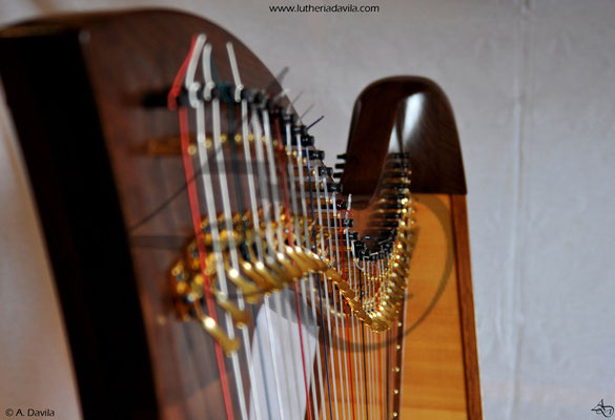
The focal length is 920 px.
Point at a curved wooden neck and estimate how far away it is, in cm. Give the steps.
Pixel: (405, 132)
Edges: (347, 146), (456, 130)
Span in pixels = sqrt((456 - 347)^2 + (146 - 130)^2) = 110 px
Real span ≈ 13.2 cm
Distance from the camera = focal length * real span / span in pixels = 920 * 13.2 / 110 = 110.4 cm
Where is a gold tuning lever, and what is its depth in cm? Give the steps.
Pixel: (217, 332)
Edges: (193, 306), (234, 351)
Span in pixels = sqrt((234 - 193)^2 + (351 - 306)^2) = 61 px
Real span ≈ 3.8 cm
Distance from the camera = focal length * real span / span in pixels = 920 * 3.8 / 61 = 57.3 cm
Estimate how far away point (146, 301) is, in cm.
53.7
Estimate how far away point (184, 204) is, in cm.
56.5
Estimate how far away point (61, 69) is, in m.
0.512
